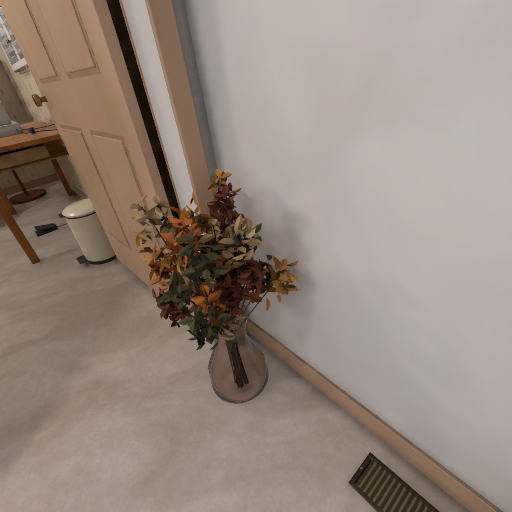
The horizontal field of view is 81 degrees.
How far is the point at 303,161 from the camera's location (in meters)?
0.66

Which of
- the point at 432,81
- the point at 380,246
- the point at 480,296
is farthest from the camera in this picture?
the point at 380,246

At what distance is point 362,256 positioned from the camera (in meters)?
0.65

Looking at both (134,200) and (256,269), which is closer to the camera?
(256,269)

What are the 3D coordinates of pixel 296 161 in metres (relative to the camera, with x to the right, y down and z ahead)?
(0.091, -0.212, 0.672)

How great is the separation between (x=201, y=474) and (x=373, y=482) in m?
0.49

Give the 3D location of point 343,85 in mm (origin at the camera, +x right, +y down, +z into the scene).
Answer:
(150, -292, 513)

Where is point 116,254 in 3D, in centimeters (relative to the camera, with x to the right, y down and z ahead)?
(-90.1, -1.0, 193.3)

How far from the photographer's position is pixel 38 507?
2.864ft

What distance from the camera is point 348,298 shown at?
2.454 feet

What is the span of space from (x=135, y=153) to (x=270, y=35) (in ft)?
1.82

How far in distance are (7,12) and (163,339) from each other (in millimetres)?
1509

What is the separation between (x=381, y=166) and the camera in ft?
1.73

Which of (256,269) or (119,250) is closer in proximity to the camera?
(256,269)

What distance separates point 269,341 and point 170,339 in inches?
18.35

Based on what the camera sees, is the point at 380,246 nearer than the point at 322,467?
Yes

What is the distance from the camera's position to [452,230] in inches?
19.12

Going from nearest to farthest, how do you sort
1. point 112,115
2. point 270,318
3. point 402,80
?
point 402,80 < point 112,115 < point 270,318

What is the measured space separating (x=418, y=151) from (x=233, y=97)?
1.520ft

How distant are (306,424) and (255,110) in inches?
37.10

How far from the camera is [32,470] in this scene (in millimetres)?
959

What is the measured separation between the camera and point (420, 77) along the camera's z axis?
1.392 feet

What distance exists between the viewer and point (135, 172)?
3.331 ft
